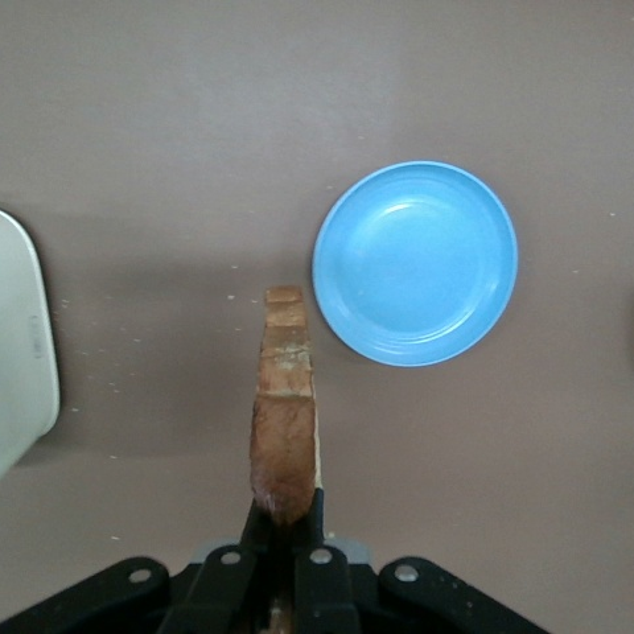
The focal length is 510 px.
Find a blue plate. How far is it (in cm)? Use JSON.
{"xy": [416, 251], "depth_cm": 50.2}
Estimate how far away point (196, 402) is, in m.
0.530
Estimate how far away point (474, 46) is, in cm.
46.3
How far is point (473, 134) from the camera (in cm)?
48.4
